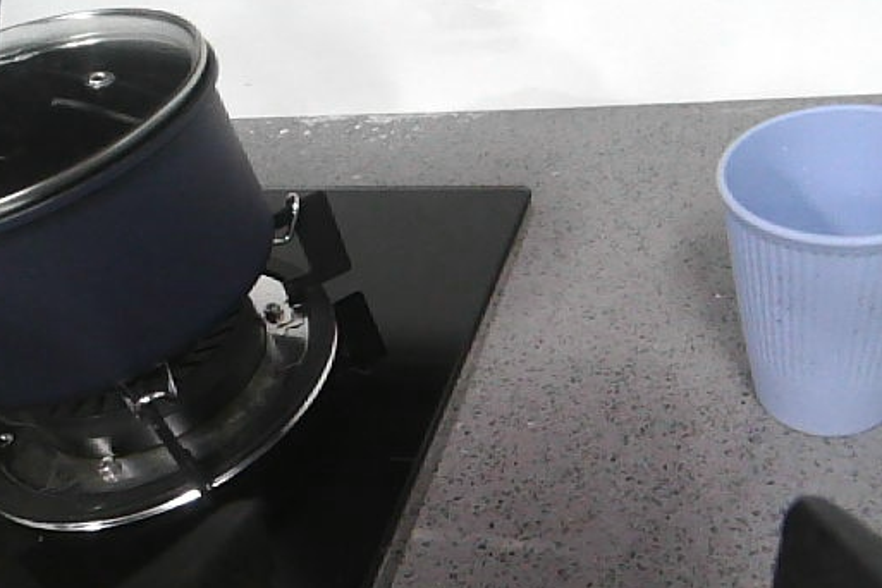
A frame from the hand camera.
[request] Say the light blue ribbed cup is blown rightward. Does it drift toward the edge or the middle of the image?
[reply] the edge
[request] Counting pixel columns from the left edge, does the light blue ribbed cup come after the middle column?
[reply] yes
